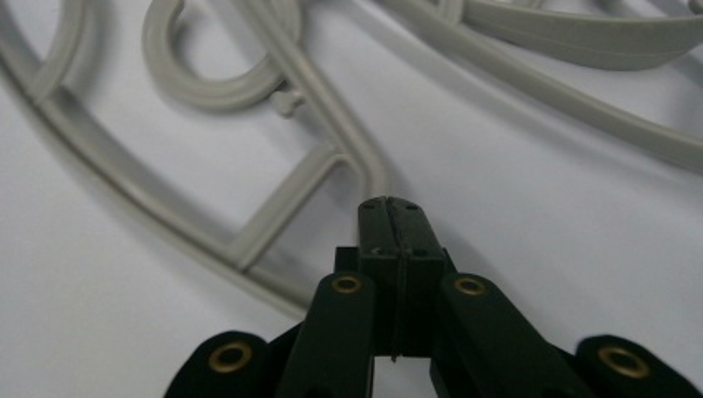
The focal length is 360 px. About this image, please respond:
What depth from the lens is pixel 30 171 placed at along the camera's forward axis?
13.9cm

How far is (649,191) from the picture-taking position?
0.136 m

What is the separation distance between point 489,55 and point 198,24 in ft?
0.412

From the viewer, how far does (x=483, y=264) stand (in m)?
0.129

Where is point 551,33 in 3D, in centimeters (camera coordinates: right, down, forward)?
(7.4, -6.0, 13.1)

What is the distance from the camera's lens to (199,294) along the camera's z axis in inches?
4.98

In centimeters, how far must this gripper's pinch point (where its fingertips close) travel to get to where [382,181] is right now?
1.4

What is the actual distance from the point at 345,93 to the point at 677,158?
5.10 inches

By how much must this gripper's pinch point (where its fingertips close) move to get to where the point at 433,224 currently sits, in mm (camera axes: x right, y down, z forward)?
(22, 3, 21)

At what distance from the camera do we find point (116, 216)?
134 mm

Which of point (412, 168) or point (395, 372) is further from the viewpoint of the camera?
point (412, 168)

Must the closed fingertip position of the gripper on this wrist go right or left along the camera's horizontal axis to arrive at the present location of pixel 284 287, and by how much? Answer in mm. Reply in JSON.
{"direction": "left", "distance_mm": 29}

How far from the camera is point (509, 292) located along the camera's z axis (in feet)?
0.413

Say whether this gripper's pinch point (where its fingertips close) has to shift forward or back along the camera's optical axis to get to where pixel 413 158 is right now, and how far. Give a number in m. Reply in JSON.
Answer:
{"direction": "forward", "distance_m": 0.028}

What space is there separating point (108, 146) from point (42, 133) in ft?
0.091

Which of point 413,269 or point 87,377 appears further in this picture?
point 87,377

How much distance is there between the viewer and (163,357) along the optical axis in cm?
12.0

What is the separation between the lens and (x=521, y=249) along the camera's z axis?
0.130 metres

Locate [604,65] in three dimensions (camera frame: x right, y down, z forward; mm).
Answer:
(102, -54, 144)

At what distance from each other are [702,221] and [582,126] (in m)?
0.053

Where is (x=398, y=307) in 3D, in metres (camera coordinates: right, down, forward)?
(0.010, 0.023, 0.077)

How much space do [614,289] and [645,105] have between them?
0.259ft

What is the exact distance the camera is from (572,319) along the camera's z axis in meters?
0.122

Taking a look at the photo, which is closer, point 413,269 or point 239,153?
point 413,269

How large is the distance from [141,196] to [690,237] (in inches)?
7.99
